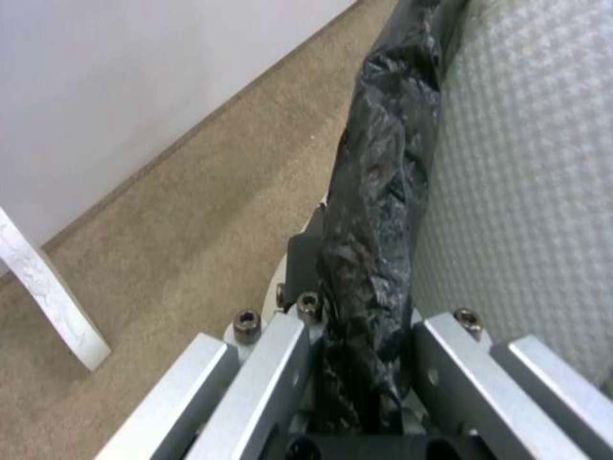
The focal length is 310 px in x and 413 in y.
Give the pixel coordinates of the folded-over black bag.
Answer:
[376,191]

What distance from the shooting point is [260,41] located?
524 mm

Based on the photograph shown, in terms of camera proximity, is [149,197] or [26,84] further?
[149,197]

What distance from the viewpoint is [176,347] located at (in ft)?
1.24

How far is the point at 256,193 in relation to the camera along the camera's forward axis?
487 mm

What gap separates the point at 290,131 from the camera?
0.55 metres

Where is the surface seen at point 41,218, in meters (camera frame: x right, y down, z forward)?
(-0.309, -0.008, 0.362)

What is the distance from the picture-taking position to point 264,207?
0.48 meters

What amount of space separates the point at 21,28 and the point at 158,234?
21.8cm

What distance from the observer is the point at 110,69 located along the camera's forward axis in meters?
0.34

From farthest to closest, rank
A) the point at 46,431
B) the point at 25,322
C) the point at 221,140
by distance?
the point at 221,140
the point at 25,322
the point at 46,431

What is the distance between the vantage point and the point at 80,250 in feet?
1.33

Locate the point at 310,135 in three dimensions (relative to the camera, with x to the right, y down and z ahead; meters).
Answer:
(0.008, -0.125, 0.557)

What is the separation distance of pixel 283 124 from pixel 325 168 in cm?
9.8

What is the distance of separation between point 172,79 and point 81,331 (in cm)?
25.3

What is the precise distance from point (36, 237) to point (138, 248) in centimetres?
10.8

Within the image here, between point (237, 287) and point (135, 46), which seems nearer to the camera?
point (135, 46)

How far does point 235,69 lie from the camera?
508mm
